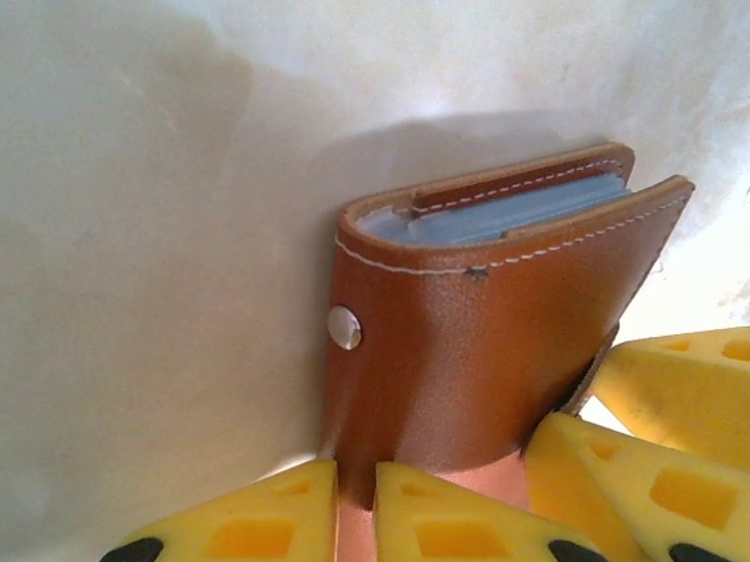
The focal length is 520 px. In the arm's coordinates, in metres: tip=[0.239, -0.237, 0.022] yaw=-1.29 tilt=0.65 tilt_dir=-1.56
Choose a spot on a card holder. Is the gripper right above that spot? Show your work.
Card holder: pixel (465, 333)
Where the gripper would land: (355, 485)
Offset right in the image ≈ 0.014 m
Offset up in the image ≈ 0.034 m
Image right, in the arm's axes = (cos(yaw), sin(yaw)) = (cos(-1.29), sin(-1.29)) = (0.277, -0.961)
Image up, in the arm's axes = (-sin(yaw), cos(yaw)) = (0.961, 0.277)
Move = offset right × image right + offset up × image up = 0.014 × (0.277, -0.961) + 0.034 × (0.961, 0.277) = (0.037, -0.004) m
Target = tip + move = (0.239, -0.237) + (0.037, -0.004) = (0.276, -0.241) m
Length of the move = √(0.037² + (-0.004)²) = 0.037 m
Lined up (within 0.02 m)? 0.037 ≥ 0.02, so no
